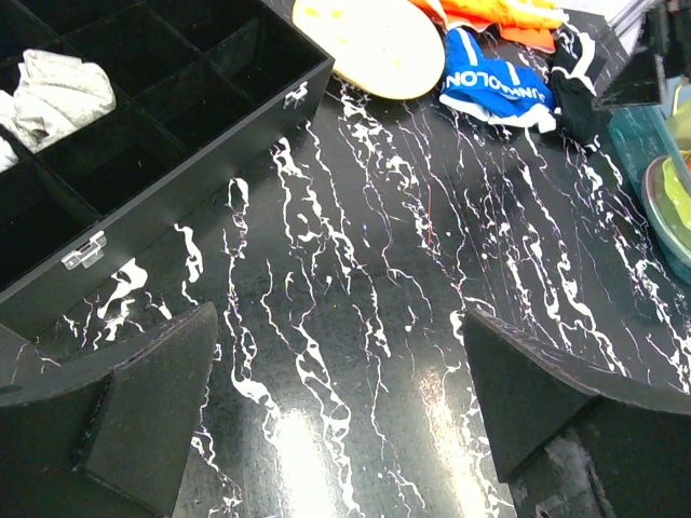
If an object at the centre and the black compartment box at [214, 78] were listed from right to left, would the black compartment box at [214, 78] be listed before or after the centre object? Answer: After.
Using clock directions with 12 straight ahead, is the black compartment box at [214, 78] nearer 9 o'clock or 3 o'clock for someone in front of the camera facing it? Answer: 3 o'clock.
